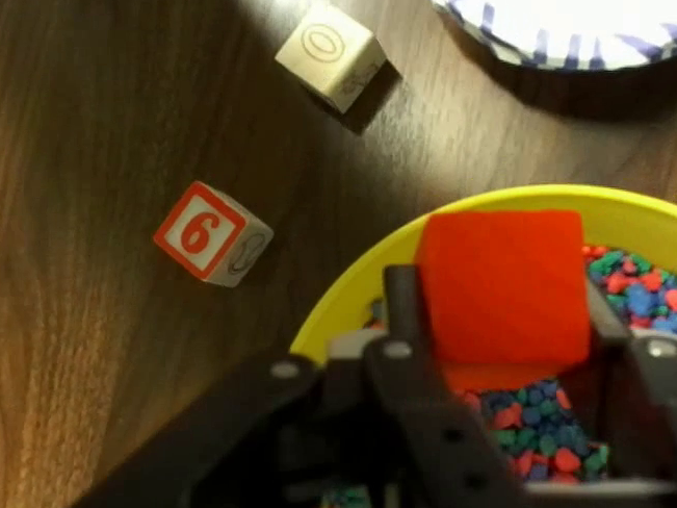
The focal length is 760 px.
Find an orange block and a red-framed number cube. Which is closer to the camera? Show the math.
Orange block: at (499, 260), depth ≈ 15.1 cm
Red-framed number cube: at (212, 234), depth ≈ 30.0 cm
Comparison: 15.1 < 30.0
Closer: orange block
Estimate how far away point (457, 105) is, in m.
0.31
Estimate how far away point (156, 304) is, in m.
0.34
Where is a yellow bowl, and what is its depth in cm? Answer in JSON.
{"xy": [638, 224], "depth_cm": 22.8}
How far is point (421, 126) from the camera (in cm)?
31.6
